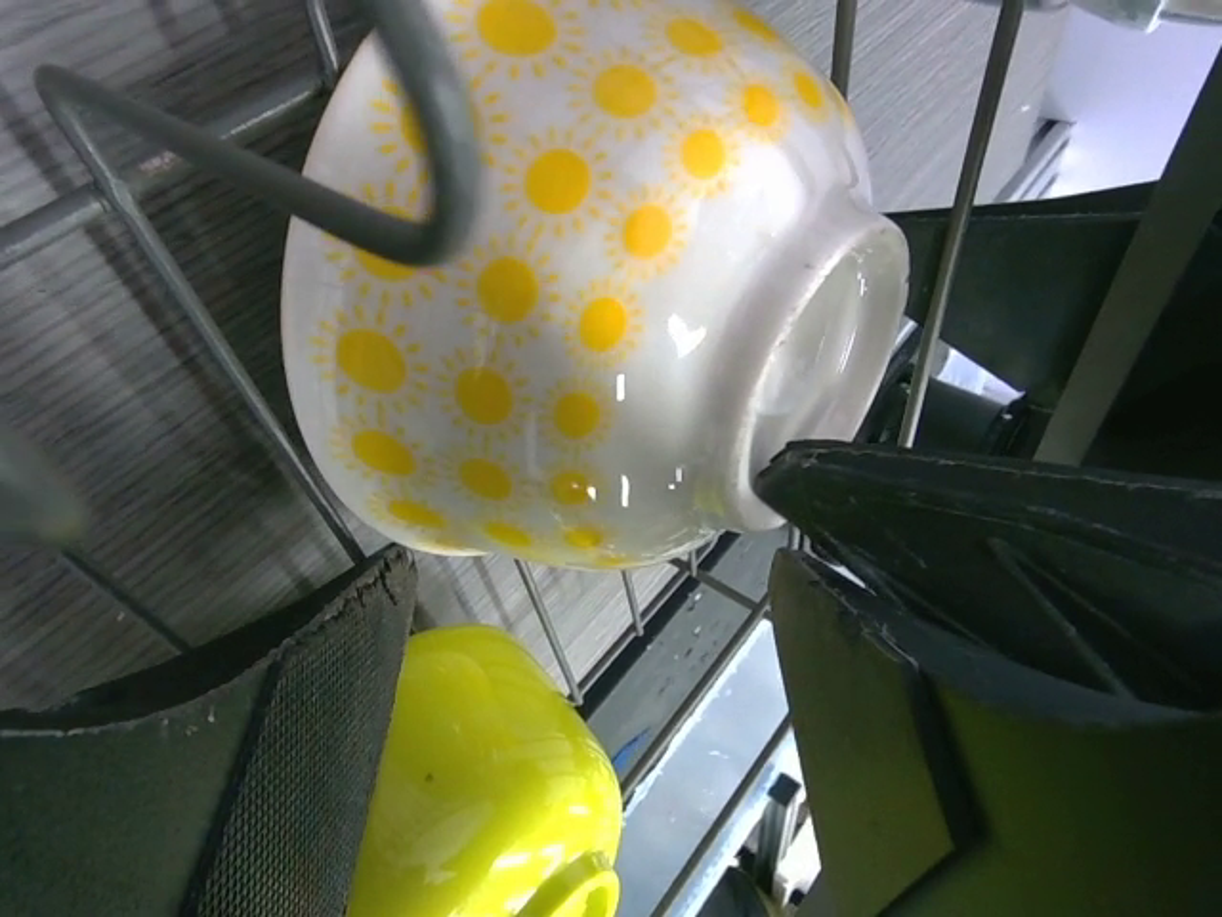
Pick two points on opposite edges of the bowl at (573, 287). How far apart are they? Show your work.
Actual span ≈ 9.8 cm
Opposite edges: (283, 284), (905, 284)
Span in pixels = 905 − 283 = 622 px
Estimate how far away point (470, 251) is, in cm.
9.5
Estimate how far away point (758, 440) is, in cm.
11.5
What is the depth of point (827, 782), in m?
0.110
